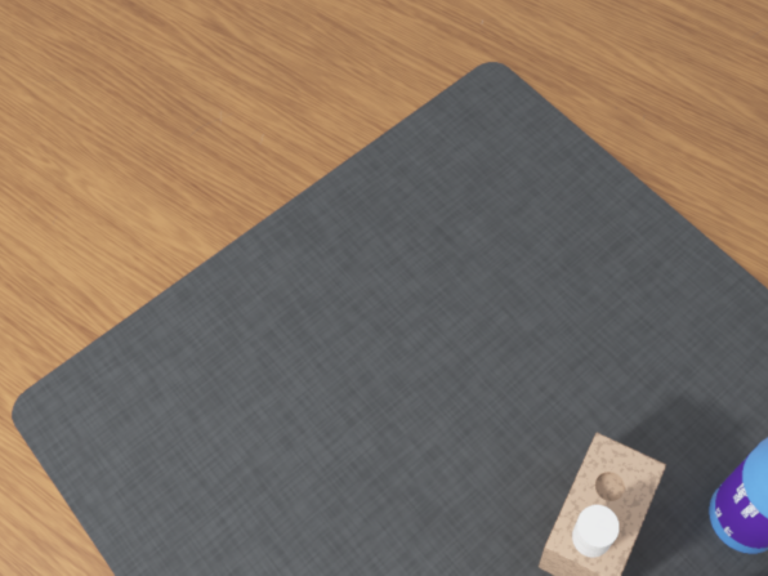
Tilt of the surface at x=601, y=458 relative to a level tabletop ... 0 degrees
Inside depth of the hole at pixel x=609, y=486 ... 6 mm
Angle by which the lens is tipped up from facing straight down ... 27 degrees
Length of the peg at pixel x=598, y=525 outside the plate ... 28 mm
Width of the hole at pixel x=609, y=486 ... 15 mm
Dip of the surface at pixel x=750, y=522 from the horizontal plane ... 90 degrees
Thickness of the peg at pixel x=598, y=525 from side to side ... 20 mm
